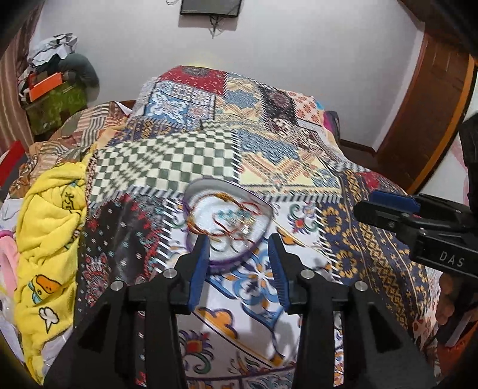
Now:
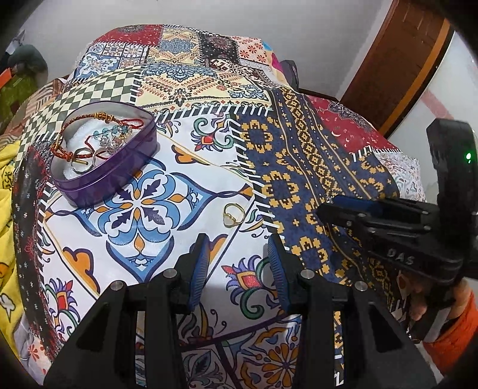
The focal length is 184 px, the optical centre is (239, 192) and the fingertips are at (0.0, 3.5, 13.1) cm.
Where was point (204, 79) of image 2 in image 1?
[292, 163]
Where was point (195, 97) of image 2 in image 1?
[290, 184]
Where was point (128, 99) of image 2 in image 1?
[232, 174]
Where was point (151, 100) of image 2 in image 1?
[253, 179]
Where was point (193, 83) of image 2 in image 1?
[285, 167]
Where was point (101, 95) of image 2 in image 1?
[203, 161]
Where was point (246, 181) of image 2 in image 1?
[327, 259]
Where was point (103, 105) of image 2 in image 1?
[220, 184]
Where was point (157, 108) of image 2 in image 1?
[260, 189]
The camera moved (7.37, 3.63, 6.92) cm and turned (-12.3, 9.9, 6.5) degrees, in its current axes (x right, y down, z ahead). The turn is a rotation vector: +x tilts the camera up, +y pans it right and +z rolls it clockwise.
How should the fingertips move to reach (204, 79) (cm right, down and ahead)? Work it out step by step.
Match in image 1: (292, 163)
Lens distortion: too large to triangulate
Depth by eye ≈ 20.7 cm
Right of the camera ≈ -4.7 cm
Down from the camera ≈ -15.1 cm
From the fingertips = (right, down, depth) − fingertips = (-4.7, -15.1, 20.7) − (0.0, 3.5, 13.1) = (-4.7, -18.6, 7.6) cm
If I closed now, would that point be between the fingertips? no
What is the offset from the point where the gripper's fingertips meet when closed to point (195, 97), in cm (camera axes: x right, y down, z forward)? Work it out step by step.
Match in image 1: (290, 184)
Lens distortion: too large to triangulate
Depth by eye ≈ 18.5 cm
Right of the camera ≈ -5.1 cm
Down from the camera ≈ -10.9 cm
From the fingertips = (right, down, depth) − fingertips = (-5.1, -10.9, 18.5) − (0.0, 3.5, 13.1) = (-5.1, -14.4, 5.4) cm
If I closed now, would that point be between the fingertips? no
